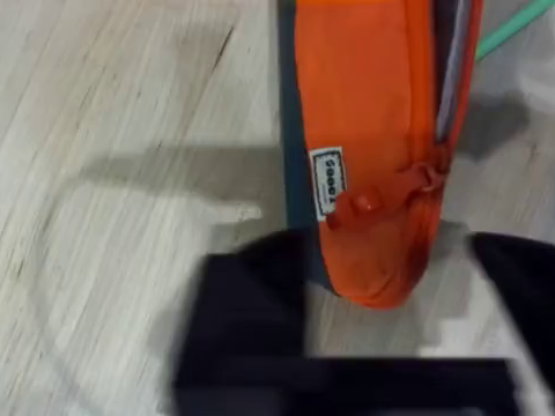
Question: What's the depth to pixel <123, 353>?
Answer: The depth is 25 cm.

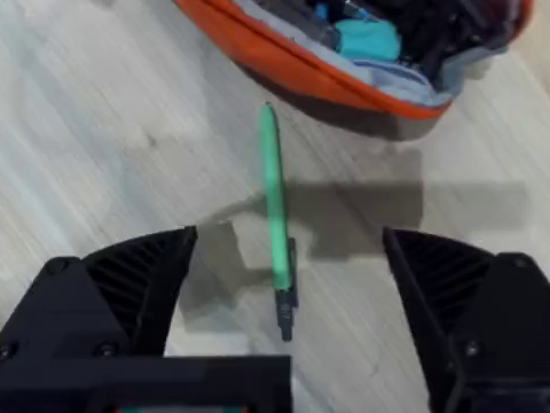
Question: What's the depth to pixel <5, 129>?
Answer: The depth is 28 cm.

